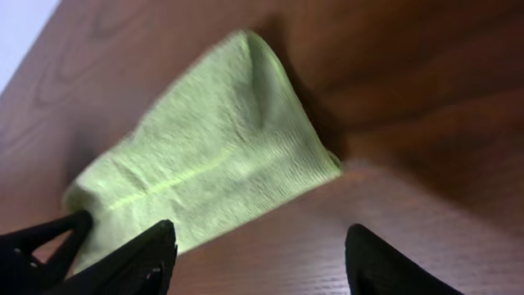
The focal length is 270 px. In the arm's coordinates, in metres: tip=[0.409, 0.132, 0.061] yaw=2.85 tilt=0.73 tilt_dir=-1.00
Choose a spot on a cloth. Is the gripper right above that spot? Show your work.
Cloth: pixel (223, 154)
Spot straight below the gripper: (328, 209)
Offset right in the image ~ -0.067 m
Offset up in the image ~ 0.031 m
Image right, in the arm's axes = (cos(yaw), sin(yaw)) = (cos(2.85), sin(2.85)) = (-0.958, 0.287)
Image up, in the arm's axes = (-sin(yaw), cos(yaw)) = (-0.287, -0.958)
Move = offset right * image right + offset up * image up = -0.067 * (-0.958, 0.287) + 0.031 * (-0.287, -0.958) = (0.055, -0.049) m
New position = tip + move = (0.409, 0.132) + (0.055, -0.049) = (0.464, 0.083) m
Length of the move = sqrt(0.055**2 + (-0.049)**2) = 0.074 m
Lined up (within 0.02 m)? 0.074 >= 0.02, so no
